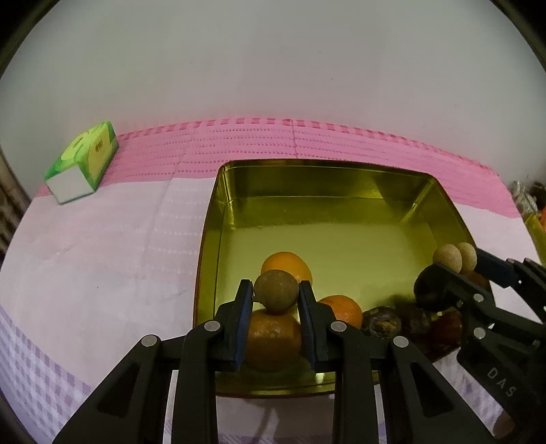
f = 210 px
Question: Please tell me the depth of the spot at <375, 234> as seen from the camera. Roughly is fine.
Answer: 8 in

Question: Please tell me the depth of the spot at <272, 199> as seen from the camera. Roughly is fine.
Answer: 8 in

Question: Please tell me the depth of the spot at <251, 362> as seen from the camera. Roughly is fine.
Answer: 4 in

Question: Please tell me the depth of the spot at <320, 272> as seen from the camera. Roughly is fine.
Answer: 7 in

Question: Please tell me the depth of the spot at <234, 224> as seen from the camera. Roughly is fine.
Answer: 8 in

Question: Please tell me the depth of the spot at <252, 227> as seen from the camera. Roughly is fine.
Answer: 8 in

